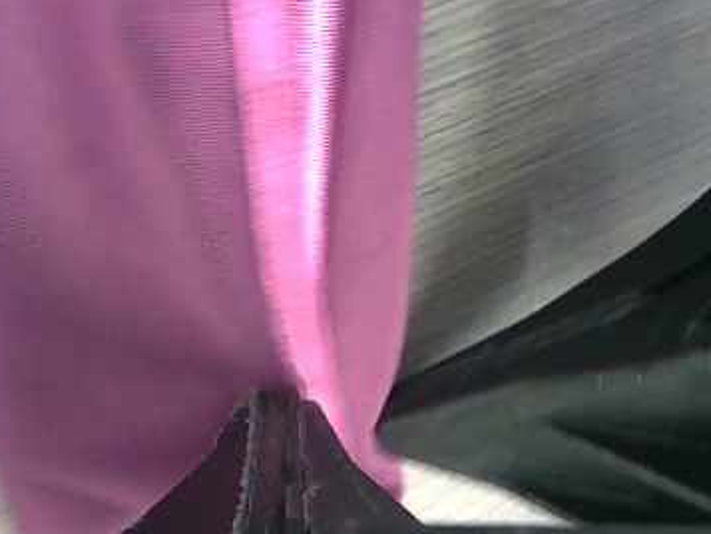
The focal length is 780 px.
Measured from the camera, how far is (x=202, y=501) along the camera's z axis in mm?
90

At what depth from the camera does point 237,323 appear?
0.133m

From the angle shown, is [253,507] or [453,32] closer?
[253,507]

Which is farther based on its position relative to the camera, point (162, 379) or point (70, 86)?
point (162, 379)

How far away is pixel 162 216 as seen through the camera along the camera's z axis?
12.4cm

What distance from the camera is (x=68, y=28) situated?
0.109 meters

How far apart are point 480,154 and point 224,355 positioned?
67mm

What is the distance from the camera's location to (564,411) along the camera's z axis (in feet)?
0.488

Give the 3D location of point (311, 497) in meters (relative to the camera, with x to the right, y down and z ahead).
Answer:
(-0.005, 0.028, 0.093)

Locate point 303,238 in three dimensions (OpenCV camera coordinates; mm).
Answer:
(-9, -5, 133)

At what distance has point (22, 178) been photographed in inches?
4.49

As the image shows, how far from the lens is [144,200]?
4.80 inches

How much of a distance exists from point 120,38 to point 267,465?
65 mm

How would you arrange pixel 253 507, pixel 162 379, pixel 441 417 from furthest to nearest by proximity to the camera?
1. pixel 441 417
2. pixel 162 379
3. pixel 253 507

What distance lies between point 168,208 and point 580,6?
90 millimetres

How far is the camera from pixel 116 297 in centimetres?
12.7

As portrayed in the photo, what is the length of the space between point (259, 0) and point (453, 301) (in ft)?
0.273

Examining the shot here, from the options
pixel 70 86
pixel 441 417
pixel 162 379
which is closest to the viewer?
pixel 70 86

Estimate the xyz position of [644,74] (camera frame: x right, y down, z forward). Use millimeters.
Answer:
(61, -41, 174)

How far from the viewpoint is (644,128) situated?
181 millimetres

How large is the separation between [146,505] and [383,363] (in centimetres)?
5.5

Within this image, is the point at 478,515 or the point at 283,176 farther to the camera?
the point at 478,515

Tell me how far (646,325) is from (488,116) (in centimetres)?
5.2
